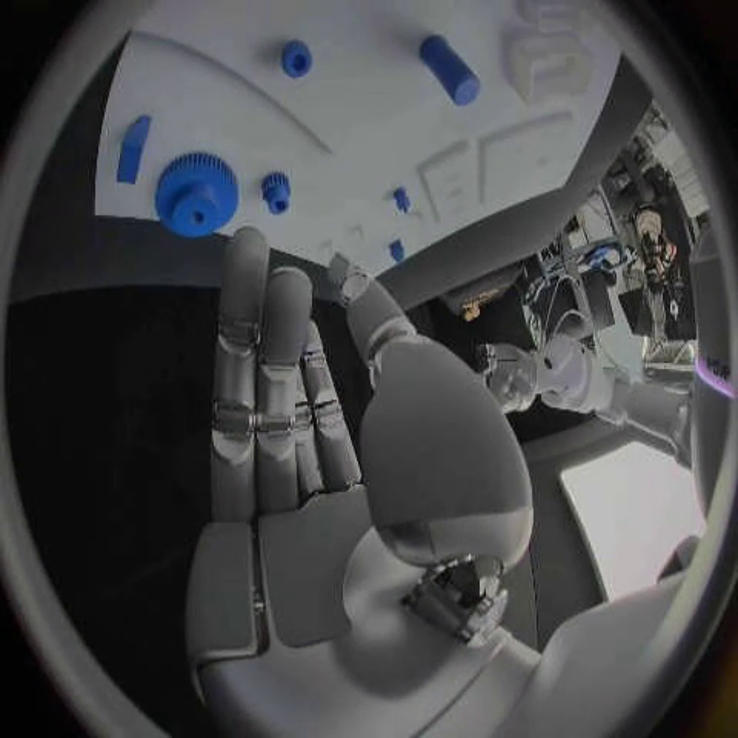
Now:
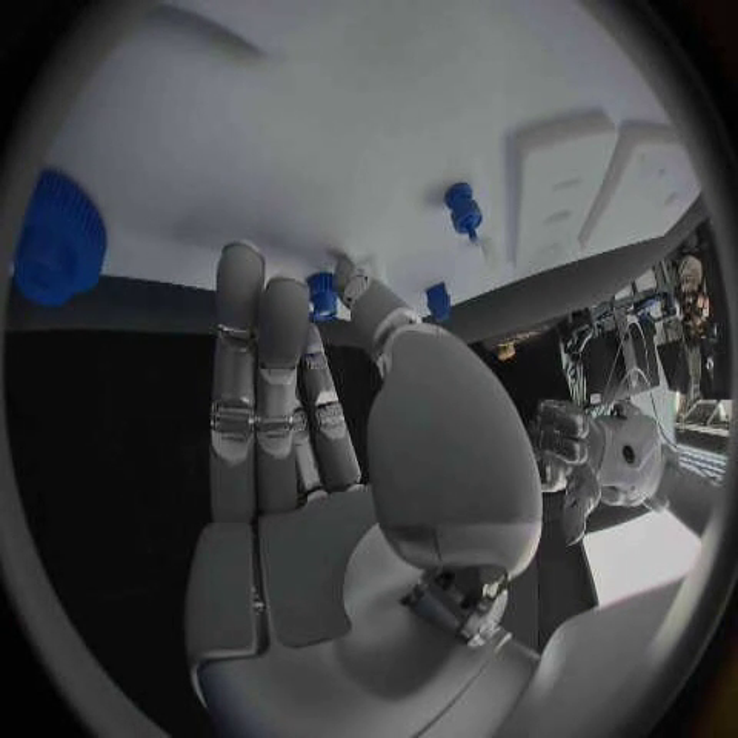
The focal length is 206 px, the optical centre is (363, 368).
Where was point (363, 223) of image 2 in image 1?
[356, 210]
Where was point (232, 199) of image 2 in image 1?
[303, 198]
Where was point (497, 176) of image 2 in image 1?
[417, 182]
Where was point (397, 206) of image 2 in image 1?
[372, 201]
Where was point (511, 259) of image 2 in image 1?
[438, 220]
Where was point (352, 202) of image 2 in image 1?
[352, 201]
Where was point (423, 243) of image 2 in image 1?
[385, 217]
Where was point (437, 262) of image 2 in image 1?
[393, 227]
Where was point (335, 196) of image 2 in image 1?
[346, 199]
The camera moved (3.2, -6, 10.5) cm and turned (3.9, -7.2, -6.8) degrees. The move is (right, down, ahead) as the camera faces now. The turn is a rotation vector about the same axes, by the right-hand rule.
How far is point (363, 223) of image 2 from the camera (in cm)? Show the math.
Match in image 1: (356, 210)
Lens distortion: too large to triangulate
Depth by eye ≈ 9.2 cm
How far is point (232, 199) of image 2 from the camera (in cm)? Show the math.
Match in image 1: (303, 198)
Lens distortion: too large to triangulate
Depth by eye ≈ 6.0 cm
